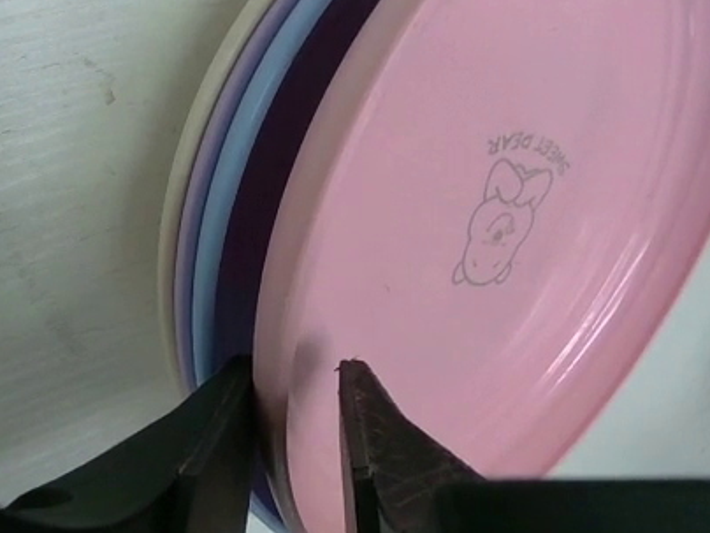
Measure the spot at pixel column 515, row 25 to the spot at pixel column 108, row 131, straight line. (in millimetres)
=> 106 millimetres
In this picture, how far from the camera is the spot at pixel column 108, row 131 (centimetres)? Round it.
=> 15 centimetres
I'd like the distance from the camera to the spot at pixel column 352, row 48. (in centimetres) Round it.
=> 12 centimetres
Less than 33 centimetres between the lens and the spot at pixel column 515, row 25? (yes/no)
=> Yes
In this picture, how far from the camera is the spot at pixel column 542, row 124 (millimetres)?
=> 207 millimetres
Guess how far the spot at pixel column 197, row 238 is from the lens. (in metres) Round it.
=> 0.15 metres
